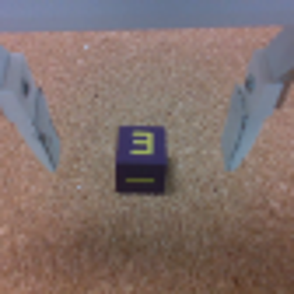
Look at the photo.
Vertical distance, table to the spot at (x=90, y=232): 0.0 centimetres
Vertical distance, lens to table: 21.9 centimetres
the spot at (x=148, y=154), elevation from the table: 3.4 centimetres
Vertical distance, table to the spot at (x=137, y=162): 3.4 centimetres
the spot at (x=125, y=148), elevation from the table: 3.5 centimetres
